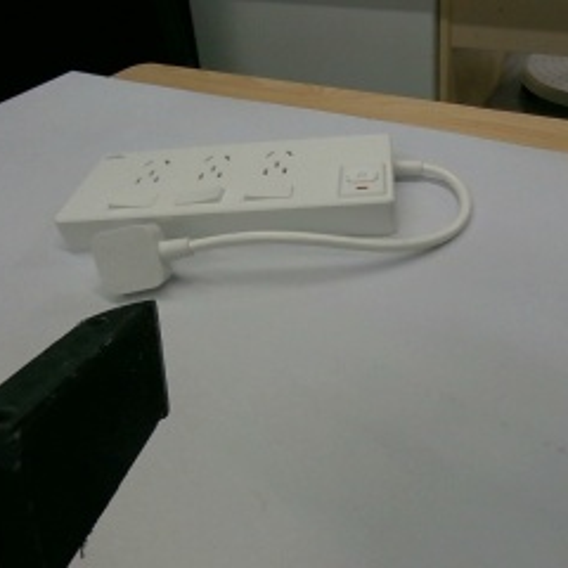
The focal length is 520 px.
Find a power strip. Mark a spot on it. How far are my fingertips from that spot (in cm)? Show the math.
Where the fingertips would meet: pixel (394, 313), depth ~ 11.2 cm
Power strip: pixel (311, 185), depth ~ 31.9 cm
Forward = object depth - fingertip depth = 31.9 - 11.2 = 20.7 cm
Right of the fingertips ~ -3.5 cm
Down from the fingertips ~ -6.7 cm
Total distance = sqrt(forward**2 + right**2 + down**2) = sqrt(20.7**2 + (-3.5)**2 + (-6.7)**2) = 22.0 cm
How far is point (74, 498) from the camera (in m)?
0.067
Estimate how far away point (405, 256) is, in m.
0.297
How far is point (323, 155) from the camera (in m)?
0.347
